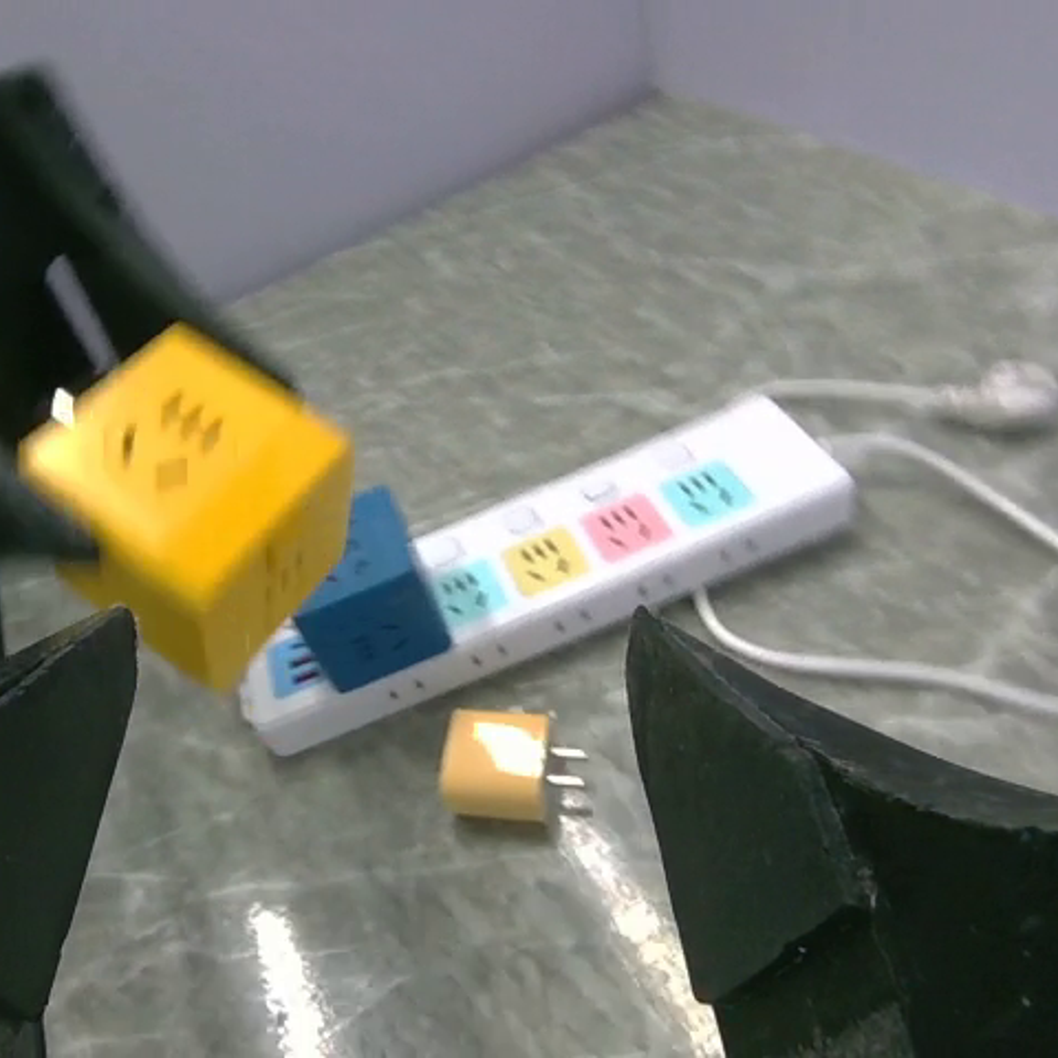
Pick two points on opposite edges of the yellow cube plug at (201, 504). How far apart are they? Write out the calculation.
Real span: about 7.7 cm
Edge pixels: (73, 405), (312, 590)
Span in pixels = sqrt((312 - 73)^2 + (590 - 405)^2) = 302 px
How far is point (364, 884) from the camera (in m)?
0.366
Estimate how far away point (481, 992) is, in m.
0.324
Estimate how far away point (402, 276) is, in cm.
71.7
